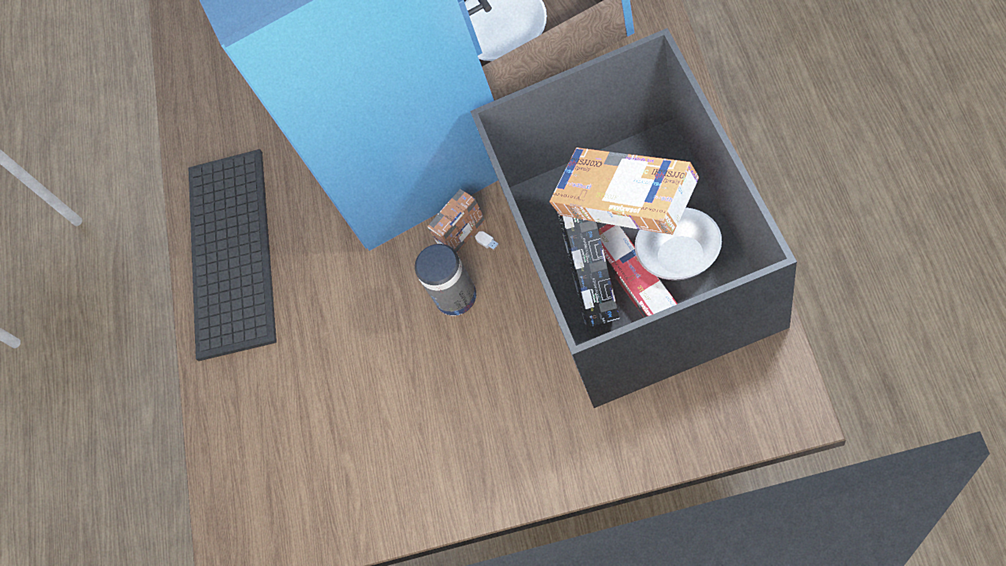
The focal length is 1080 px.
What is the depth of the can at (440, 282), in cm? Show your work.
True size ≈ 6.4 cm
Edges: (426, 290), (465, 269)
Apparent size = √((465 − 426)² + (290 − 269)²) = 44 px
Distance = focal length × true size ÷ apparent size = 1080 × 6.4 ÷ 44 = 157.1 cm
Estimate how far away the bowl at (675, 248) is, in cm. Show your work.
True size ≈ 12.2 cm
Edges: (642, 265), (718, 228)
Apparent size = √((718 − 642)² + (265 − 228)²) = 85 px
Distance = focal length × true size ÷ apparent size = 1080 × 12.2 ÷ 85 = 155.0 cm
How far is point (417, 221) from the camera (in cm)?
171.3
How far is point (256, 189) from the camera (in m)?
1.792
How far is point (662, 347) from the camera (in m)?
1.426
